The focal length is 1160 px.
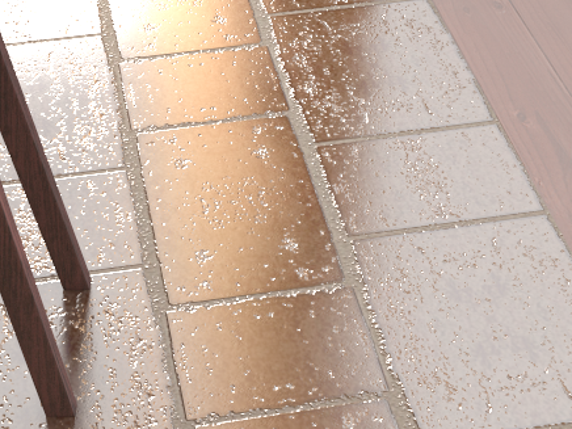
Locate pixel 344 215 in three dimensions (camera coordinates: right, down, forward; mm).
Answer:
(117, 3, 2376)

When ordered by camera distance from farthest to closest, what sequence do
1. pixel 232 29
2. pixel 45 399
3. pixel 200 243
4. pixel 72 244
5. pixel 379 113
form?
1. pixel 232 29
2. pixel 379 113
3. pixel 200 243
4. pixel 72 244
5. pixel 45 399

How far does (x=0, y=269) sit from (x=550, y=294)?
104 centimetres

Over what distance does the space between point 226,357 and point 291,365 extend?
12 centimetres

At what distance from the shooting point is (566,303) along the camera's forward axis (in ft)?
7.25

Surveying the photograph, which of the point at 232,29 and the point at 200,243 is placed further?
the point at 232,29

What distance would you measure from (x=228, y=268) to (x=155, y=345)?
0.24 metres

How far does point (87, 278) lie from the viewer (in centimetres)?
219

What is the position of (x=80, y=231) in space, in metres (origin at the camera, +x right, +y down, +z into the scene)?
(-0.41, 0.03, 2.33)

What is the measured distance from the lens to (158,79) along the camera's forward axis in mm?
2714

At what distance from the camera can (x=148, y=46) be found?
281cm

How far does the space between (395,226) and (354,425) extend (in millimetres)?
510

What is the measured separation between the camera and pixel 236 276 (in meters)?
2.24

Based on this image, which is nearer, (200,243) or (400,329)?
(400,329)

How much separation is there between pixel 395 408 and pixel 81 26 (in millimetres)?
1361

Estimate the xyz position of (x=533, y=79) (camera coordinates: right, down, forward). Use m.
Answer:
(0.56, -0.31, 2.73)

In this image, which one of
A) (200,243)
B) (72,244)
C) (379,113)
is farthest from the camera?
(379,113)

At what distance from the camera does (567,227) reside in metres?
2.36

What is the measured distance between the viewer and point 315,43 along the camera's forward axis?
2.83 metres

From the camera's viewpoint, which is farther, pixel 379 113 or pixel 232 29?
pixel 232 29

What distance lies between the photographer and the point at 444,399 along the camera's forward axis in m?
2.03

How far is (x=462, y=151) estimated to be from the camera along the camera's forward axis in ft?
8.32

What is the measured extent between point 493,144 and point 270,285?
2.11 ft
